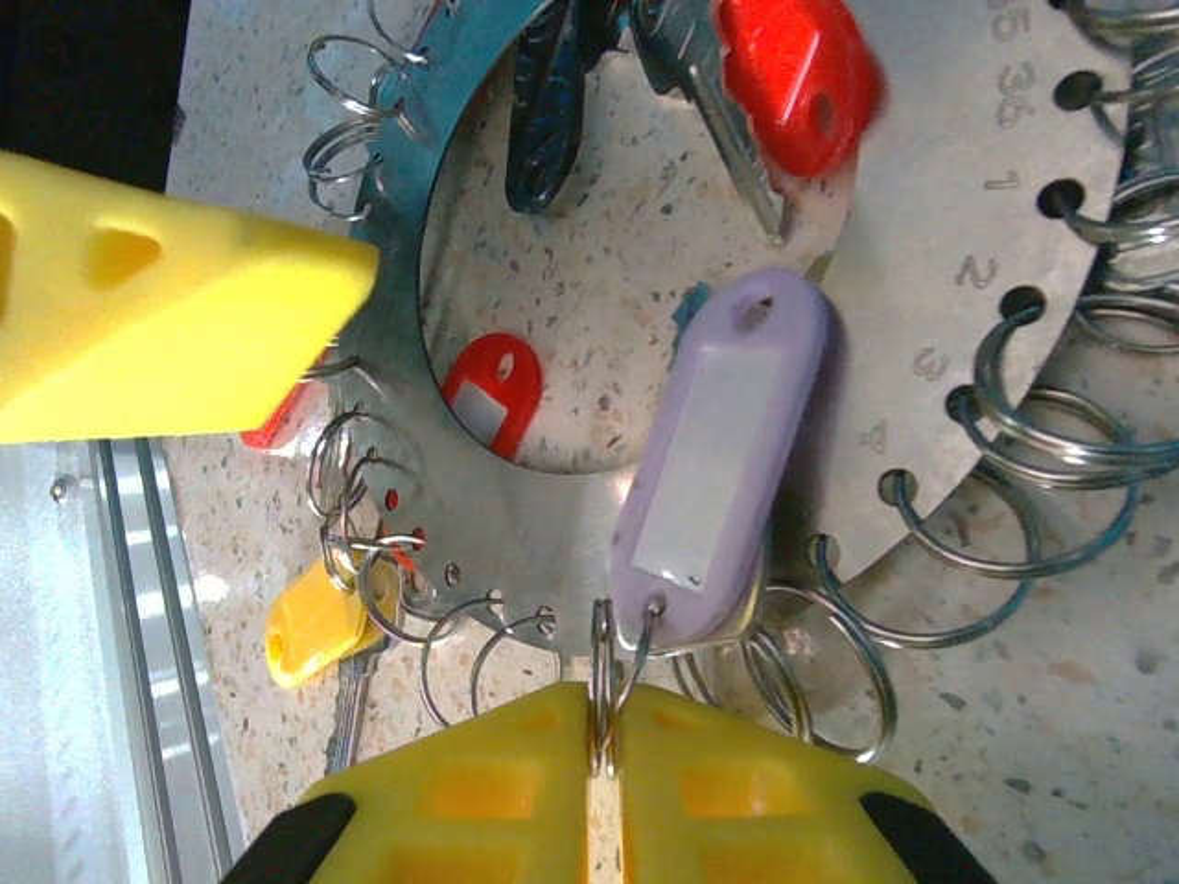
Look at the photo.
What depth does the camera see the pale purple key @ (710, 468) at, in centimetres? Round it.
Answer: 9 cm.
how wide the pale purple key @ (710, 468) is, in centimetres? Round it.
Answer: 2 cm.
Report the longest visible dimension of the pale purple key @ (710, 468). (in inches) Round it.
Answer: 2 in.
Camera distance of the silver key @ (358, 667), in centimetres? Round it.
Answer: 15 cm.
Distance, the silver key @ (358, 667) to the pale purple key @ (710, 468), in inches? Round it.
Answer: 4 in.
